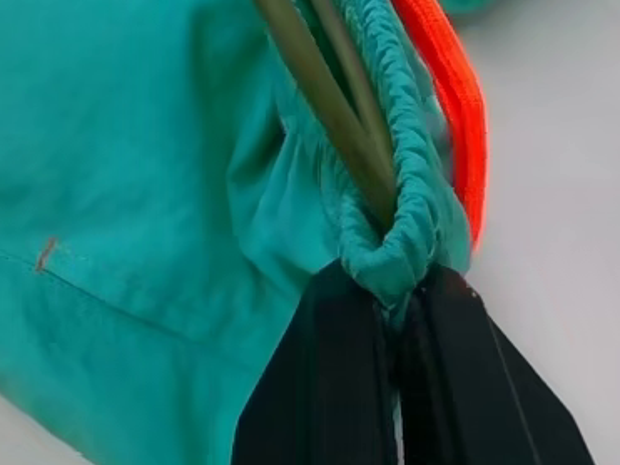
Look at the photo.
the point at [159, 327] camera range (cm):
16
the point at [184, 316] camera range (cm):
16
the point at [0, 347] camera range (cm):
16
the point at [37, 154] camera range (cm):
17
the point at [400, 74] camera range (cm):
9
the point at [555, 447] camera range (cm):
7
